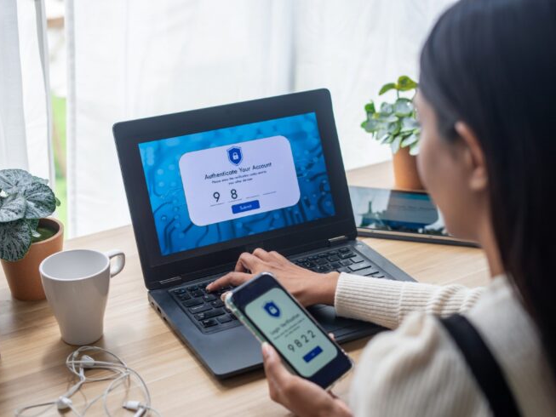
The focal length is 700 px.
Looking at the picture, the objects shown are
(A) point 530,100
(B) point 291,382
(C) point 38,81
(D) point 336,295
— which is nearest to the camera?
(A) point 530,100

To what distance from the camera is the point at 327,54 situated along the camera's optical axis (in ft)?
6.08

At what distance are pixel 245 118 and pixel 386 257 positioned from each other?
1.13ft

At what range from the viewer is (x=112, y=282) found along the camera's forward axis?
1164 millimetres

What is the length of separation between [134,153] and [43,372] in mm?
352

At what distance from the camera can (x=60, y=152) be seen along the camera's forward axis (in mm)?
3357

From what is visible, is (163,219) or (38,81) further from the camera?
(38,81)

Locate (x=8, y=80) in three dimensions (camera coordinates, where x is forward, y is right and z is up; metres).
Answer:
(1.37, -0.53, 0.25)

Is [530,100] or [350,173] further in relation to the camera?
[350,173]

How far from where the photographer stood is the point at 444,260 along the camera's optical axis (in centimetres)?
121

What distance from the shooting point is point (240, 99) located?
173cm

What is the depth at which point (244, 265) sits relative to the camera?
112cm

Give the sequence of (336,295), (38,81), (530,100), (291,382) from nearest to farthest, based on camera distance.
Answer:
(530,100), (291,382), (336,295), (38,81)

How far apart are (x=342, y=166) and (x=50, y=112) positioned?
67cm

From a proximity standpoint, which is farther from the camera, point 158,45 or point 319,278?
point 158,45

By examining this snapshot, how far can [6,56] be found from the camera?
1.35m

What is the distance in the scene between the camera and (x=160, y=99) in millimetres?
1609

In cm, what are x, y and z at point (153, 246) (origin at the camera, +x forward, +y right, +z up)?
(110, -19, -6)

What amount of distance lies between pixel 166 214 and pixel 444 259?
48 centimetres

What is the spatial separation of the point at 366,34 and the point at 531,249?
139 cm

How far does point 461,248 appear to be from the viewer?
125 cm

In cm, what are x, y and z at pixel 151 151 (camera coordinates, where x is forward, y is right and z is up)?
(110, -20, 9)

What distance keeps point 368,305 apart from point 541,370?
422mm
